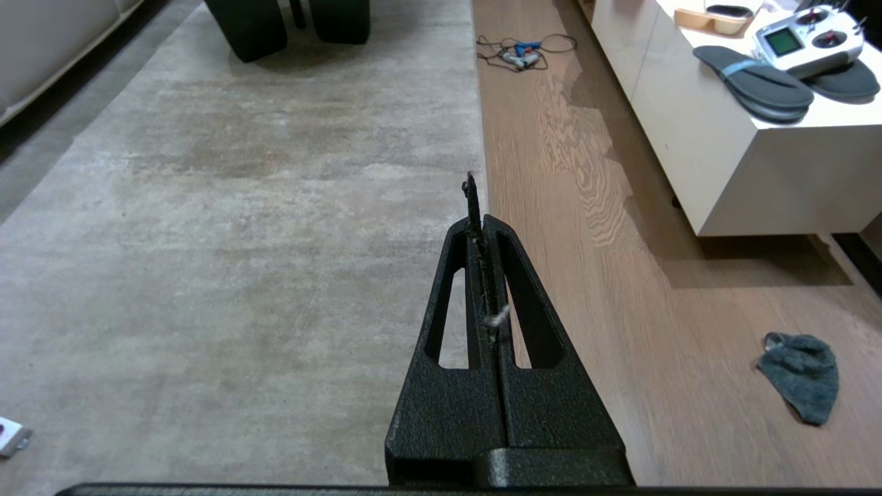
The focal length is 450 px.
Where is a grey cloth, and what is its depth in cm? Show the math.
Pixel: (797, 362)
Edges: (779, 393), (831, 349)
Size in the image = √((831 - 779)² + (393 - 349)²) = 68 px
Real size ≈ 12.7 cm
Distance = focal length · real size / size in the image = 450 · 12.7 / 68 = 84.0 cm
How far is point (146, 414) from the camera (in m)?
0.908
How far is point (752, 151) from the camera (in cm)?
83.7
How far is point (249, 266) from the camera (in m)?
1.140
